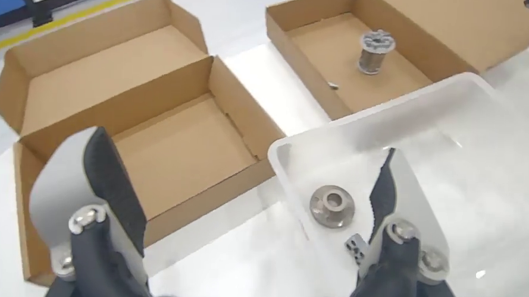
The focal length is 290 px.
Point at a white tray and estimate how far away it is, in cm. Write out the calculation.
Position in the image: (498, 187)
Edges: (404, 95), (468, 270)
Size in pixels = √((468 - 404)² + (270 - 95)²) = 186 px
True size ≈ 21.7 cm
Depth = focal length × true size / size in pixels = 290 × 21.7 / 186 = 33.8 cm
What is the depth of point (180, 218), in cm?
34.3
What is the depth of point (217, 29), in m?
1.526
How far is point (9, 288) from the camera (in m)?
0.332
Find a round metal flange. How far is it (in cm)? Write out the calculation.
Position in the image: (331, 207)
Edges: (332, 185), (332, 228)
Size in pixels = 228 - 185 = 43 px
True size ≈ 5.4 cm
Depth = focal length × true size / size in pixels = 290 × 5.4 / 43 = 36.4 cm
